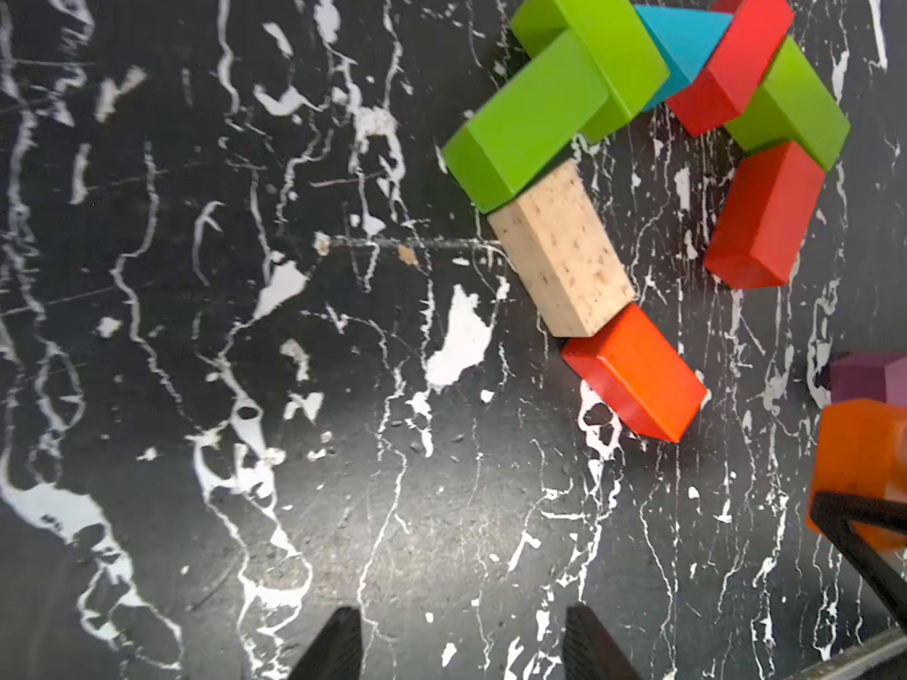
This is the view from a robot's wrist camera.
Operator: From the wrist camera, does the orange block at (x=625, y=361) show up left or right of the gripper? Use a full sentence.
Robot: With respect to the fingers, the orange block at (x=625, y=361) is located on the right.
Operator: How far does the TCP still need to travel forward to reach the level of the wooden block at (x=549, y=229)? Use a full sentence.
Robot: To be level with the wooden block at (x=549, y=229), the gripper must still advance 116 millimetres.
Operator: Aligning with the wooden block at (x=549, y=229). Lateral correction? Vertical correction? Use a full sentence.
Robot: The gripper is lined up with the wooden block at (x=549, y=229) once it moves 32 millimetres right and 57 millimetres up.
Operator: Is the tool tip left of the green block at (x=792, y=111)? Reply YES or NO.
Robot: YES
